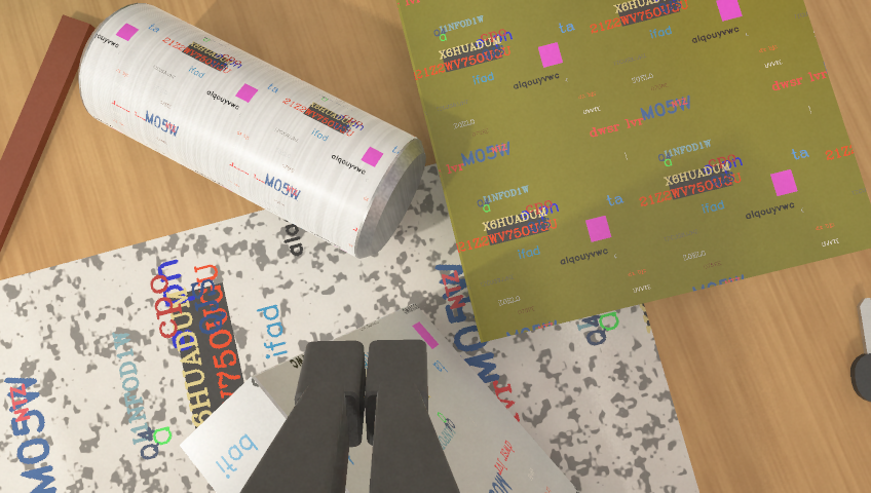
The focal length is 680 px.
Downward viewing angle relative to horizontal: 82 deg
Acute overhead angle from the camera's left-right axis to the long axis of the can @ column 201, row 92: 28 deg
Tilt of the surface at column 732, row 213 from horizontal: 0 deg
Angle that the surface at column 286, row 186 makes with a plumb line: 54 deg
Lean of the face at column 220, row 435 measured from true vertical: 77 deg
